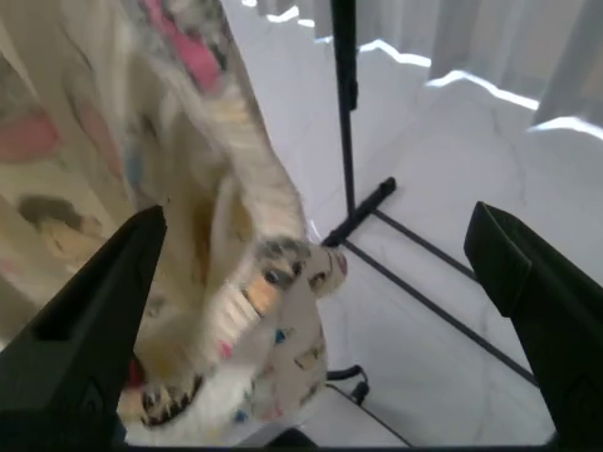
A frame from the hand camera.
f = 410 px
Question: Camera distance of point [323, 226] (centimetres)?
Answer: About 127.0 centimetres.

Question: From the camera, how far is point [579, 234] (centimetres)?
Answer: About 115.1 centimetres from the camera.

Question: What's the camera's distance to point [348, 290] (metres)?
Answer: 1.140 metres from the camera.

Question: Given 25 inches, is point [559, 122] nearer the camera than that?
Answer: nope

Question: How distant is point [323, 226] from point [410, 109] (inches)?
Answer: Looks like 22.4 inches.

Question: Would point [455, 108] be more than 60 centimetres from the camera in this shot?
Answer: yep

